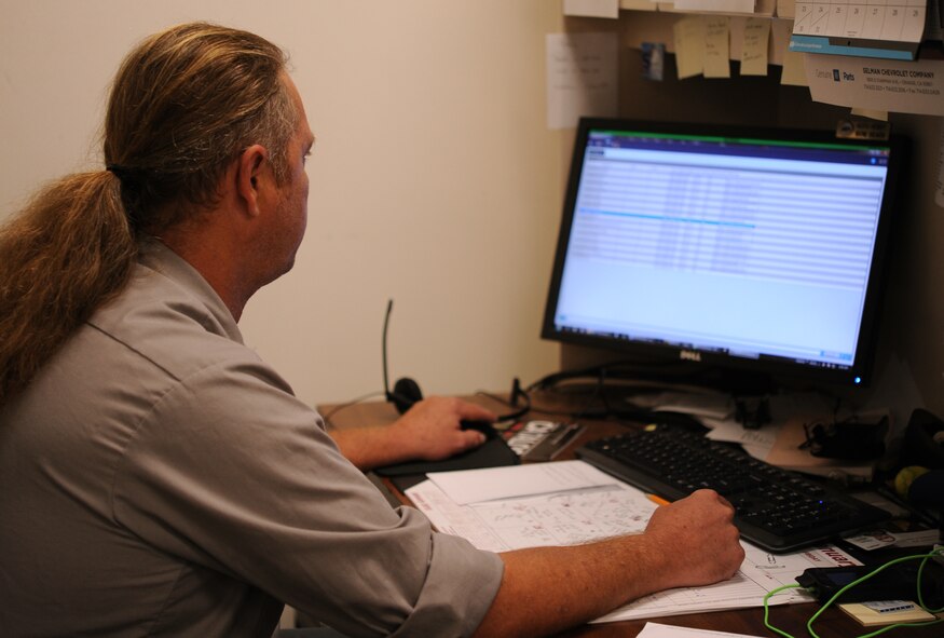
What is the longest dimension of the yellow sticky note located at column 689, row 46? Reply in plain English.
0.08 m.
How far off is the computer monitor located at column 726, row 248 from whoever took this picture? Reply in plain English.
That's 1.93 m.
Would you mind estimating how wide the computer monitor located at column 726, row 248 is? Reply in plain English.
Around 0.40 m across.
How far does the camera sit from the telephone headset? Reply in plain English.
Looks like 2.02 m.
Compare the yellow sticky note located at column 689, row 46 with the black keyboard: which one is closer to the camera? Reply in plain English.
That's the black keyboard.
